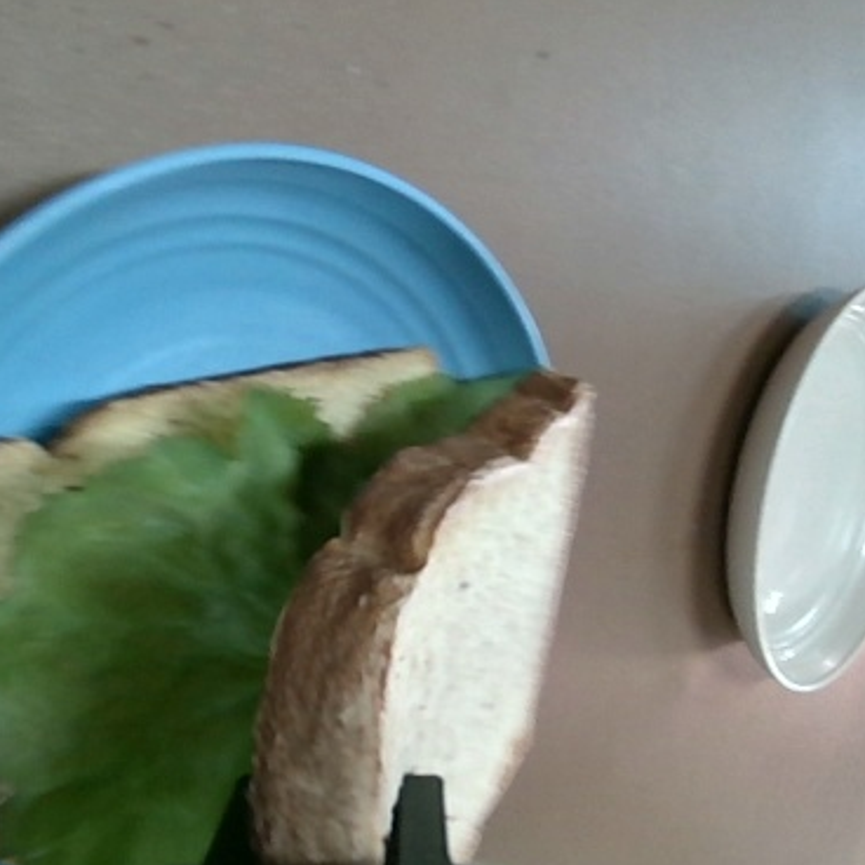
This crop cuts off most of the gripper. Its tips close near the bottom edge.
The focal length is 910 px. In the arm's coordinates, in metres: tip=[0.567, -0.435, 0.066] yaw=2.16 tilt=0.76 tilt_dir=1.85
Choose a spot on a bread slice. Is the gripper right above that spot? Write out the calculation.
Bread slice: at (414, 633)
Going straight down, the gripper lands at: (222, 740)
Gap right in the picture ≈ 0.010 m
Gap up in the picture ≈ 0.039 m
Picture right, in the arm's axes = (cos(yaw), sin(yaw)) = (cos(2.16), sin(2.16)) = (-0.556, 0.831)
Picture up, in the arm's axes = (-sin(yaw), cos(yaw)) = (-0.831, -0.556)
Move = gap right × picture right + gap up × picture up = 0.010 × (-0.556, 0.831) + 0.039 × (-0.831, -0.556) = (-0.038, -0.013) m
Target = tip + move = (0.567, -0.435) + (-0.038, -0.013) = (0.529, -0.448) m
Distance to move = √((-0.038)² + (-0.013)²) = 0.040 m
Lined up (within 0.02 m)? 0.040 ≥ 0.02, so no
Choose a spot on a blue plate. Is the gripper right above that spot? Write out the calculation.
Blue plate: at (226, 257)
Going straight down, the gripper lands at: (222, 740)
Gap right in the picture ≈ 0.028 m
Gap up in the picture ≈ 0.097 m
Picture right, in the arm's axes = (cos(yaw), sin(yaw)) = (cos(2.16), sin(2.16)) = (-0.556, 0.831)
Picture up, in the arm's axes = (-sin(yaw), cos(yaw)) = (-0.831, -0.556)
Move = gap right × picture right + gap up × picture up = 0.028 × (-0.556, 0.831) + 0.097 × (-0.831, -0.556) = (-0.096, -0.031) m
Target = tip + move = (0.567, -0.435) + (-0.096, -0.031) = (0.471, -0.466) m
Distance to move = √((-0.096)² + (-0.031)²) = 0.101 m
Lined up (within 0.02 m)? 0.101 ≥ 0.02, so no
